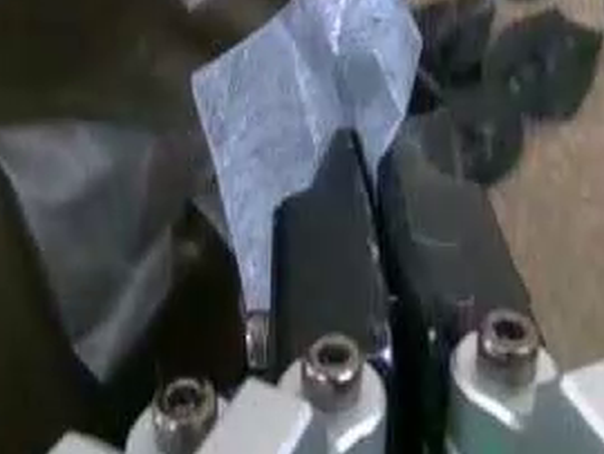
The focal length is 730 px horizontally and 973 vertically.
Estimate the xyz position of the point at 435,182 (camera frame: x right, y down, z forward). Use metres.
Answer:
(0.022, -0.006, 0.122)

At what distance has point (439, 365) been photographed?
9.7 cm

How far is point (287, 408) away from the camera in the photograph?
81 mm

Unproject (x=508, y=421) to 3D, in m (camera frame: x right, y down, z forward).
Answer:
(0.024, 0.017, 0.088)

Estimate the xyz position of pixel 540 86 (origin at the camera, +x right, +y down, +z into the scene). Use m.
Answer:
(0.158, -0.071, 0.484)

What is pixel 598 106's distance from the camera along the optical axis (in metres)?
0.465

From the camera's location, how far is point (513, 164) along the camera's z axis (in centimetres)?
47.5

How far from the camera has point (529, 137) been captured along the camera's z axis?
47.8 cm

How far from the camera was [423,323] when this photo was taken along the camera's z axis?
0.098 m

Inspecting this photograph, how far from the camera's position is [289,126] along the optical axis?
130mm

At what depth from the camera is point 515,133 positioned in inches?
18.91

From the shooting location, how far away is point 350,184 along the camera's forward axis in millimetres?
120
